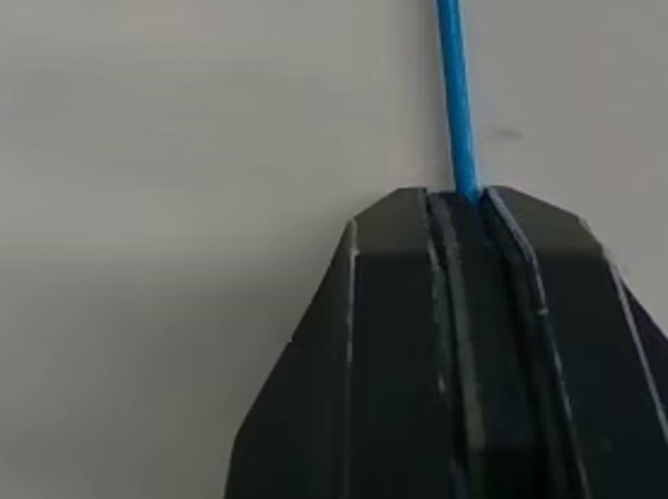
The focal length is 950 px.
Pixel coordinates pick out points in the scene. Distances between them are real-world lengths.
The vector from the point at x=635, y=145 to the point at x=563, y=447 has a length of 5 centimetres.
The point at x=334, y=20 and the point at x=382, y=384 sit about 5 centimetres from each other.
The distance between the lens and the point at x=553, y=30 is 10 centimetres.
The distance between the lens and the point at x=579, y=141 is 10 centimetres.
The point at x=563, y=447 has a depth from the camera of 6 centimetres.
In camera coordinates, the point at x=182, y=215 has a depth of 10 centimetres.
Measured from the camera, the point at x=382, y=384 is 6 centimetres away.
In this image, the depth of the point at x=334, y=20 is roughly 10 centimetres.
